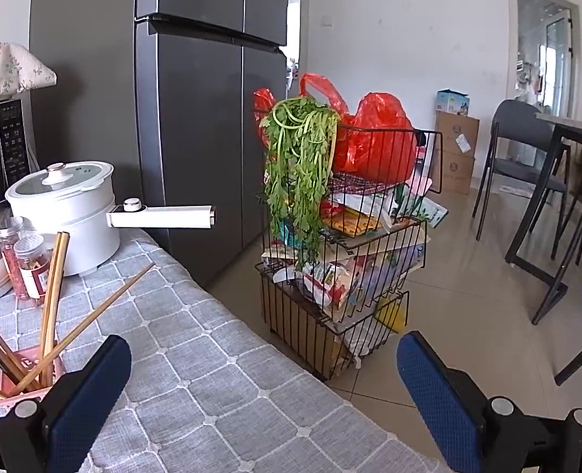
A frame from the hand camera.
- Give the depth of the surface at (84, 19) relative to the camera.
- 61 cm.
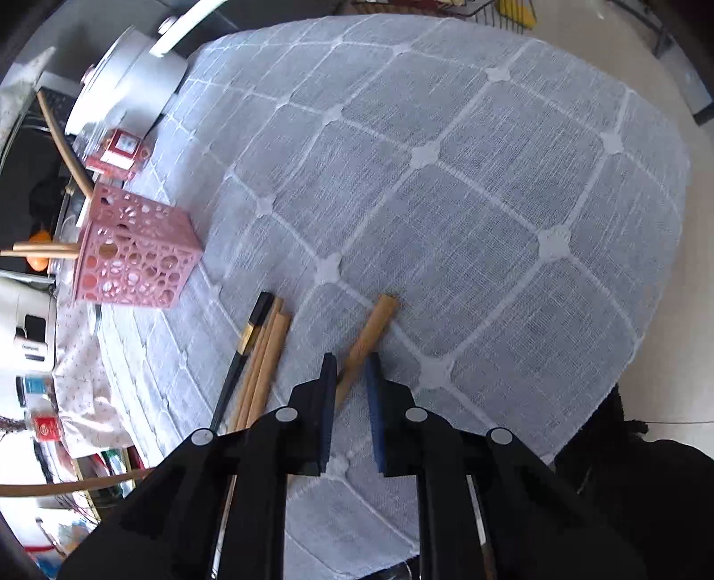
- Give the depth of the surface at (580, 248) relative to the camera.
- 8 cm.
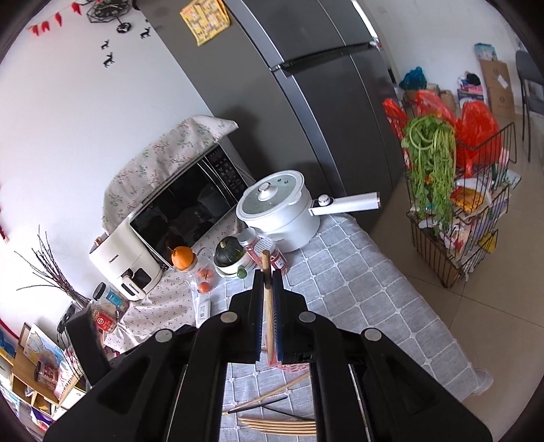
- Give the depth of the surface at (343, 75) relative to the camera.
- 61 cm.
